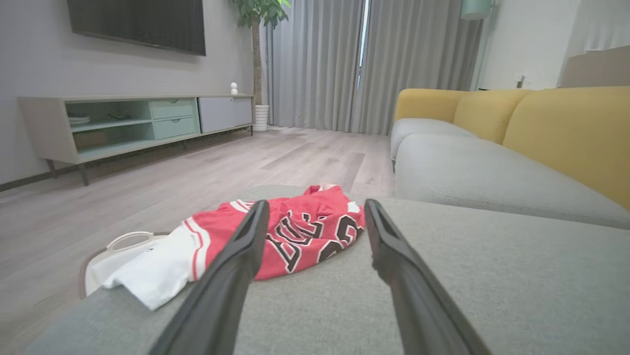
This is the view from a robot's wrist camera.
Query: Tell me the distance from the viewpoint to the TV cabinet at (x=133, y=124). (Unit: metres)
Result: roughly 1.614 metres
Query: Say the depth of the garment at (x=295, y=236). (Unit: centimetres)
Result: roughly 31.5 centimetres
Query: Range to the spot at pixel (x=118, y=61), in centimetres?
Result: roughly 171.3 centimetres
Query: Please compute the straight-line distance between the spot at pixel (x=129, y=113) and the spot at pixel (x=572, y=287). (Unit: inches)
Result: roughly 92.1 inches
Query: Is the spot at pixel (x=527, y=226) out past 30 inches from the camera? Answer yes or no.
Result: no
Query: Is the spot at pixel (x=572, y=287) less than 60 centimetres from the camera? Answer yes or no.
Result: yes
